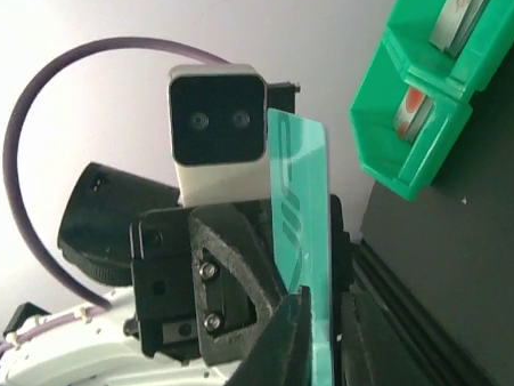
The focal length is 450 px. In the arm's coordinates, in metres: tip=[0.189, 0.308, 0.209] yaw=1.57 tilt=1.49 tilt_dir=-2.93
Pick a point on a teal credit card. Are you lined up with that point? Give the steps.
Teal credit card: pixel (296, 138)
Spot straight below the gripper: (327, 315)
Offset right in the picture ≈ 0.017 m (as if seen from straight overhead; perspective puts the point's pixel left of the landing spot)
Offset up in the picture ≈ 0.036 m
Picture right, in the arm's axes = (cos(yaw), sin(yaw)) = (cos(1.57), sin(1.57)) = (0.001, 1.000)
Picture up, in the arm's axes = (-sin(yaw), cos(yaw)) = (-1.000, 0.001)
Move = offset right * picture right + offset up * picture up = 0.017 * (0.001, 1.000) + 0.036 * (-1.000, 0.001) = (-0.036, 0.017) m
Goal = tip + move = (0.189, 0.308) + (-0.036, 0.017) = (0.153, 0.325) m
Distance to move = sqrt((-0.036)^2 + 0.017^2) = 0.040 m
Lined up (within 0.02 m)? 0.040 >= 0.02, so no
